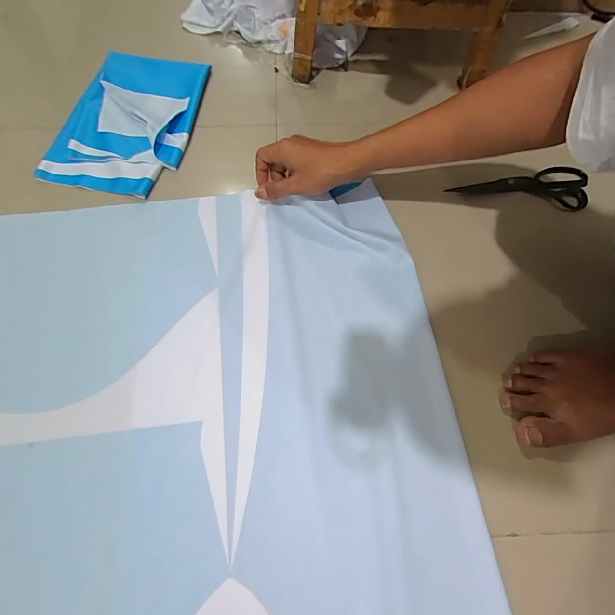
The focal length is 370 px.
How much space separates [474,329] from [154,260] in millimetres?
442

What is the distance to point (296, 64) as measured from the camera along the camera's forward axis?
61.7 cm

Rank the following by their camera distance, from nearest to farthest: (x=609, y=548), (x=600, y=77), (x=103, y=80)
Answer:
(x=600, y=77), (x=609, y=548), (x=103, y=80)

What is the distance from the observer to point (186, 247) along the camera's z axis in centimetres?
51.3

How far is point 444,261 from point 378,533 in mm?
347

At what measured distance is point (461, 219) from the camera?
1.775ft

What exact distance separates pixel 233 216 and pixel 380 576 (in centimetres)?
47.6

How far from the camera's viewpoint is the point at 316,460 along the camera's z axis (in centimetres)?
40.7

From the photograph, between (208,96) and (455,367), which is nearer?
(455,367)

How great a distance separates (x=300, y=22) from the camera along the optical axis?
560 millimetres

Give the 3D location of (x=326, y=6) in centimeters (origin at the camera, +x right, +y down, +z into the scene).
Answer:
(2.8, -44.6, 54.1)

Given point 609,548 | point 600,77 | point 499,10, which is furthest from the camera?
point 499,10

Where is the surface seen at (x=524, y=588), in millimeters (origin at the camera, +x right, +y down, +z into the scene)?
(221, 286, 372)

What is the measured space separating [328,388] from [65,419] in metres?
0.305

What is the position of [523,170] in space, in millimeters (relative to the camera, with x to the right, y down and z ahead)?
(335, -212, 566)

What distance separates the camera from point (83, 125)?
57.5 centimetres

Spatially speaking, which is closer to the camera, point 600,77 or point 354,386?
point 600,77

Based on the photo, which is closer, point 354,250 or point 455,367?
point 455,367

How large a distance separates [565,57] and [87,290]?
23.47 inches

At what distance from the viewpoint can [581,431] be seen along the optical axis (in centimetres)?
39.5

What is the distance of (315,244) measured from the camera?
20.39 inches

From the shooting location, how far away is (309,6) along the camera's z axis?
21.30 inches

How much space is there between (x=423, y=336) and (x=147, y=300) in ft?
1.207
